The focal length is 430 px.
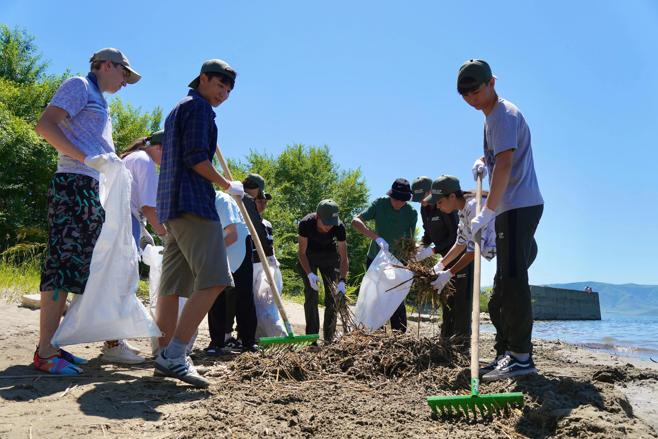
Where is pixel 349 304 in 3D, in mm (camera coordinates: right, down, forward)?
(243, 996, 5031)

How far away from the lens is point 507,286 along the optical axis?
2.66m

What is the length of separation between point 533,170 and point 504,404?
1516 mm

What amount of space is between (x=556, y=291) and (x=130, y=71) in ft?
64.4

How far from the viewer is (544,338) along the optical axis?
6.59 m

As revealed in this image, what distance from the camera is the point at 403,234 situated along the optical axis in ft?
16.4

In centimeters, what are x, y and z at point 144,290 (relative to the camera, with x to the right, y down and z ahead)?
(-360, 138, 834)

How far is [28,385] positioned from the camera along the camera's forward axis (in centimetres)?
223

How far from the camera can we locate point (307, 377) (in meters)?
2.75

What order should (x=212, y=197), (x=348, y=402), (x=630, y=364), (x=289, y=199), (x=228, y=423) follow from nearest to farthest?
(x=228, y=423)
(x=348, y=402)
(x=212, y=197)
(x=630, y=364)
(x=289, y=199)

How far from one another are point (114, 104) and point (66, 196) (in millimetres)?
20232

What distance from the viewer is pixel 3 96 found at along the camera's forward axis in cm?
1611

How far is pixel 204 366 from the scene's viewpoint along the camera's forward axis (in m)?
2.99

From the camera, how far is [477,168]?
3.18 metres

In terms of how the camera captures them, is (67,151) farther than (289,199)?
No

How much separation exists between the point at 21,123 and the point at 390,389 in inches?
633

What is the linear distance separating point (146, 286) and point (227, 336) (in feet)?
16.9

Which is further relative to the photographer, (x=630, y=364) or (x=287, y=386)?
(x=630, y=364)

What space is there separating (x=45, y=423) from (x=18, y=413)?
0.18m

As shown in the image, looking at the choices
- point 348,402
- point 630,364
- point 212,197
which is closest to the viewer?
point 348,402

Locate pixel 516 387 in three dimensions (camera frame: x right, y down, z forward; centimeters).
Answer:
(104, 93, 236)

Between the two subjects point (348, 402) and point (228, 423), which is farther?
point (348, 402)

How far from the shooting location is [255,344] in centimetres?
393
